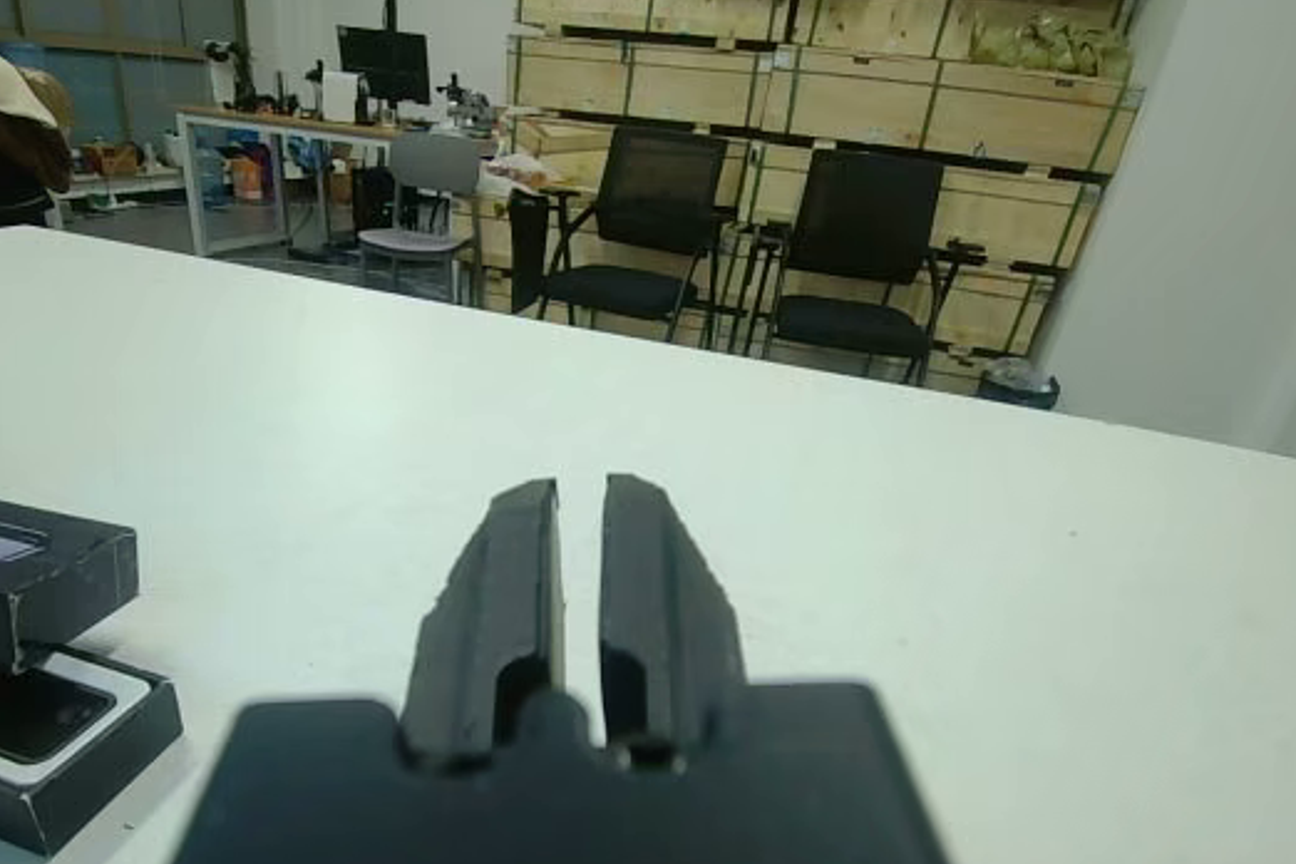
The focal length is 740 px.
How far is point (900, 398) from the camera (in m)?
0.581
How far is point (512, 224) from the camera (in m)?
2.440
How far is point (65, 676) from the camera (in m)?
0.211
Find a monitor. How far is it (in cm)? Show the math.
Location: (393, 60)
Edge pixels: (343, 65), (425, 65)
Size in the image = 425 - 343 = 82 px
Actual size ≈ 42.0 cm
Distance from the camera = focal length · actual size / size in the image = 740 · 42.0 / 82 = 379.0 cm
